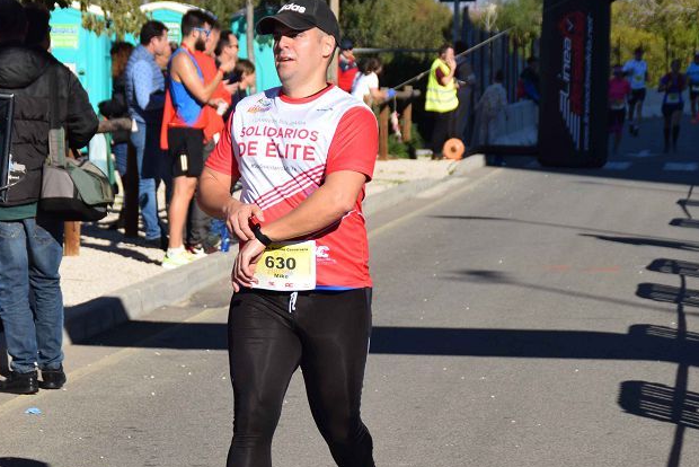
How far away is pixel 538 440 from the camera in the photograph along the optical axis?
7.97 m

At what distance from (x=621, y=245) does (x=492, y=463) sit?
9990 millimetres

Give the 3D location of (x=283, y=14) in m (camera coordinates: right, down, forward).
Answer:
(-0.22, -0.72, 5.36)

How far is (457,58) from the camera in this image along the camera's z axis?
1171 inches

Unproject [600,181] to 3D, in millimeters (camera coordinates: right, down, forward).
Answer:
(3919, -816, 25697)

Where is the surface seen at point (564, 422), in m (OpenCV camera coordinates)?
(1.11, 0.97, 8.41)

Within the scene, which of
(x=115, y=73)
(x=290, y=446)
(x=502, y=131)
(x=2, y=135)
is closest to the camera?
(x=2, y=135)

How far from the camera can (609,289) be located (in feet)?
44.9

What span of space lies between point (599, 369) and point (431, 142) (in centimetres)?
1970

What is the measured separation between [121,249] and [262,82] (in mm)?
18447

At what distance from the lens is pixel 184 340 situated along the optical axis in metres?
11.0

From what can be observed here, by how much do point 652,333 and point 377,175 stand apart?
14.2 metres

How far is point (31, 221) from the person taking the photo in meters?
8.69

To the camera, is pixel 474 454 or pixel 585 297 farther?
pixel 585 297

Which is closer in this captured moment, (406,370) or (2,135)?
(2,135)

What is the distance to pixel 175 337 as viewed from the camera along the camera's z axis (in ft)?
36.4

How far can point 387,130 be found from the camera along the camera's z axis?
2941 cm

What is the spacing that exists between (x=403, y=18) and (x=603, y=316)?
4149 centimetres

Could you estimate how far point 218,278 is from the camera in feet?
46.5

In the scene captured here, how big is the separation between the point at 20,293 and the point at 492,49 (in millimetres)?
26785

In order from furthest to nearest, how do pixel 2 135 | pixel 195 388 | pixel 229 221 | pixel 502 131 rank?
pixel 502 131, pixel 195 388, pixel 2 135, pixel 229 221

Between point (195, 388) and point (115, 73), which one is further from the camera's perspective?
point (115, 73)

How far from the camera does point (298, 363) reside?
544 cm
